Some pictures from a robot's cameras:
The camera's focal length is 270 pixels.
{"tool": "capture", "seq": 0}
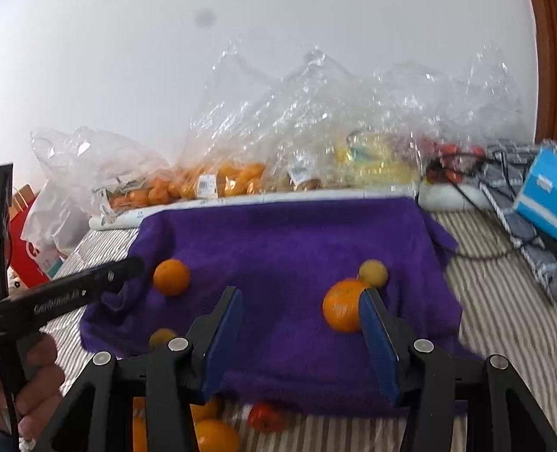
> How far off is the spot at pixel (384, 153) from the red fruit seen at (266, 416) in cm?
29.3
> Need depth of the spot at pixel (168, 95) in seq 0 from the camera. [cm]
43.6
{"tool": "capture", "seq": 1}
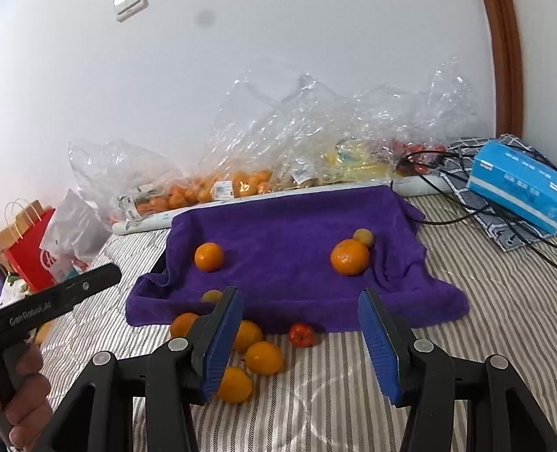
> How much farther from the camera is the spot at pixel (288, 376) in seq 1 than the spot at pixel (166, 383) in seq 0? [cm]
15.5
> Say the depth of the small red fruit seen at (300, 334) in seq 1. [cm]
23.0
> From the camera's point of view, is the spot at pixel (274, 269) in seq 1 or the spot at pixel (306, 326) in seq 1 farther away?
spot at pixel (274, 269) in seq 1
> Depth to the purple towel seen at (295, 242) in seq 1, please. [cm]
36.5
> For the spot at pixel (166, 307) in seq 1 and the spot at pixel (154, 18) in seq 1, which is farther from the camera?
spot at pixel (154, 18) in seq 1
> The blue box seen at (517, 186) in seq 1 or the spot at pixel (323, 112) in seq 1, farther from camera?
spot at pixel (323, 112) in seq 1
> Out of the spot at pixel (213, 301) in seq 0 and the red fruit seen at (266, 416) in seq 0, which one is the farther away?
spot at pixel (213, 301) in seq 0
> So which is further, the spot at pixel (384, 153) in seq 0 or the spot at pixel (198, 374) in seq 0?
spot at pixel (384, 153) in seq 0
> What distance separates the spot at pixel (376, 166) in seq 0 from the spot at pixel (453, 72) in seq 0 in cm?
25.5
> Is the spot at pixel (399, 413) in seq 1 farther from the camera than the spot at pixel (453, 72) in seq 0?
No
